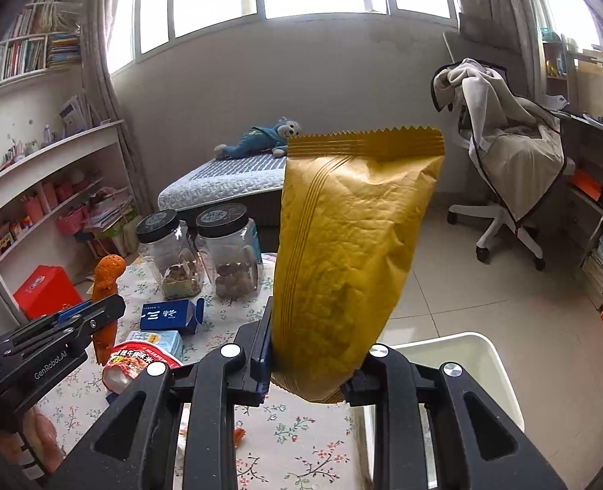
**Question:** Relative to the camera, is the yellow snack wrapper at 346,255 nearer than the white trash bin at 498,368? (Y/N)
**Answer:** Y.

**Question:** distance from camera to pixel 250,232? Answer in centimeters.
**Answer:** 42.3 centimeters.

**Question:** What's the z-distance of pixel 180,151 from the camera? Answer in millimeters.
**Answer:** 1198 millimeters.

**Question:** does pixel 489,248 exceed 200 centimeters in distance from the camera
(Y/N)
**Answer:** N.

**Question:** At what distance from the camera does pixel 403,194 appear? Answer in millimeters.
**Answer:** 56 millimeters.

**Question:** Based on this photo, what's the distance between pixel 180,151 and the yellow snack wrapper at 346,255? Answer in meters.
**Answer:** 1.432 meters.

